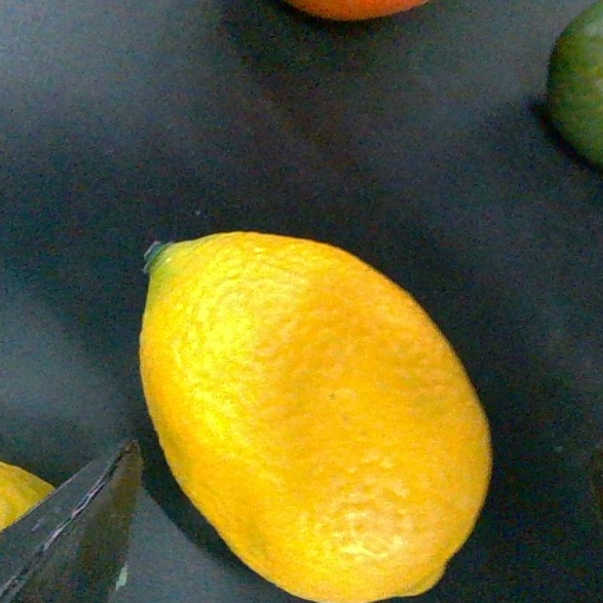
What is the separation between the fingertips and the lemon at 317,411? Around 1.4 centimeters
